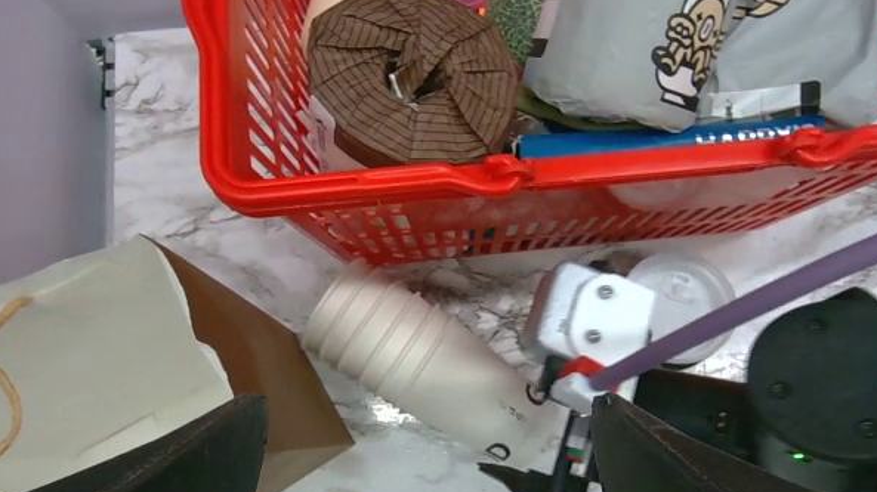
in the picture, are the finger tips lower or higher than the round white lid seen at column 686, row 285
lower
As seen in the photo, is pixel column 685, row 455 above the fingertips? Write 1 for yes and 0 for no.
0
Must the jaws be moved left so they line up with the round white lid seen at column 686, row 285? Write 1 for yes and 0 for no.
0
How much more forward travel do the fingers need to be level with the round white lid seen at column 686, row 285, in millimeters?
258 millimeters
